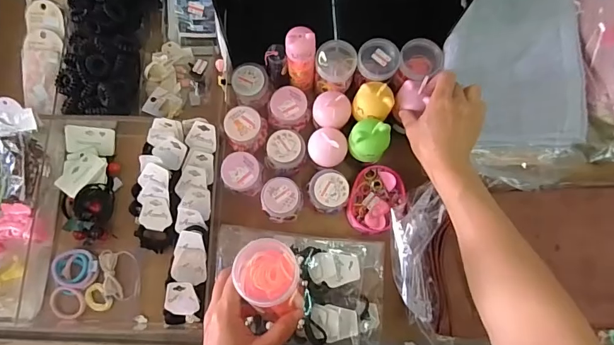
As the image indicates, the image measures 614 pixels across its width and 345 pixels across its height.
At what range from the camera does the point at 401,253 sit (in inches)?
21.37

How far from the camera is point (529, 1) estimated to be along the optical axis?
0.571m

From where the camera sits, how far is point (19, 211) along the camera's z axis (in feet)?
1.808

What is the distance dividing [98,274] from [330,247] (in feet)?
1.081

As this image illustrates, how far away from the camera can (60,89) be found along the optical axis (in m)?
0.560

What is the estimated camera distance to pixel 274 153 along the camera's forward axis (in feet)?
1.863

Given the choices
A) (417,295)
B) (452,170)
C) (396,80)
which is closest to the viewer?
(452,170)

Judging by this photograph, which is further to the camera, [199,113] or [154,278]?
[199,113]

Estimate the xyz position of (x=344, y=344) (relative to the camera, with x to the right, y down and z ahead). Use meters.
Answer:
(0.047, 0.216, 0.522)

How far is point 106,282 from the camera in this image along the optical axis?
0.560 metres

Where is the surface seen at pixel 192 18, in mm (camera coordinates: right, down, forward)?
(-179, -241, 630)

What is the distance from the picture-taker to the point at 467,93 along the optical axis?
506 mm

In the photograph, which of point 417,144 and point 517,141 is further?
point 517,141

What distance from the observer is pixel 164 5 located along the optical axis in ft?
2.105

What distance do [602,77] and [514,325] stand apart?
0.390 metres

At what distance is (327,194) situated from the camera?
55.9 centimetres

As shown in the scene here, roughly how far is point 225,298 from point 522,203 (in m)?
0.449

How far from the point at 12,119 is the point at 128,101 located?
15.6 centimetres

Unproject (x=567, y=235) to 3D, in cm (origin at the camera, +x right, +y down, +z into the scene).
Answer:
(35.5, 8.6, 58.0)

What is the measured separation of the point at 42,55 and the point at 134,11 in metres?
0.150

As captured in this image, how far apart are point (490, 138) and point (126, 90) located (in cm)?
50.0

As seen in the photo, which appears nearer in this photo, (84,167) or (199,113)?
(84,167)

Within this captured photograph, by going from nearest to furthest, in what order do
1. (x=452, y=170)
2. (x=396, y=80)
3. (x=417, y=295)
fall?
1. (x=452, y=170)
2. (x=417, y=295)
3. (x=396, y=80)
